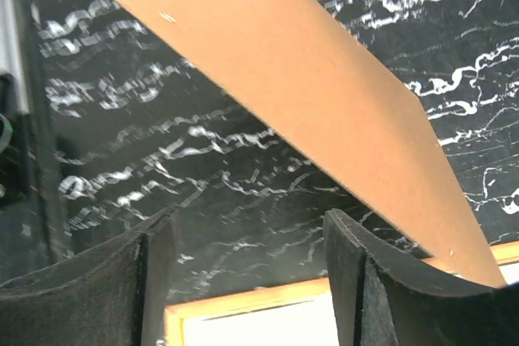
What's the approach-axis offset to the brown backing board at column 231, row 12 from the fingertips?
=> 0.099 m.
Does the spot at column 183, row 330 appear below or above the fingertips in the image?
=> Below.
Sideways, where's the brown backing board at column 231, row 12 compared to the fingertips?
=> 0.009 m to the left.
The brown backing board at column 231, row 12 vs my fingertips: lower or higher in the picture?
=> Higher.
